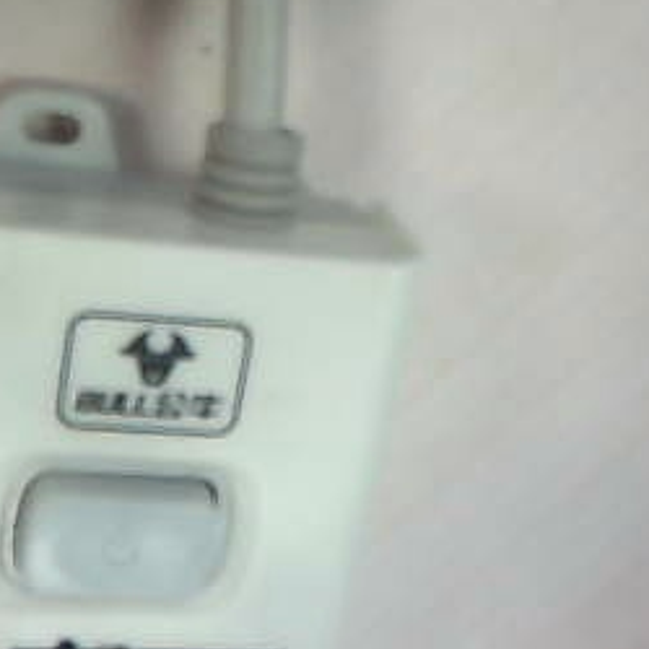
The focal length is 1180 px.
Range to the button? about 121 mm
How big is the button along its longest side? about 23 mm
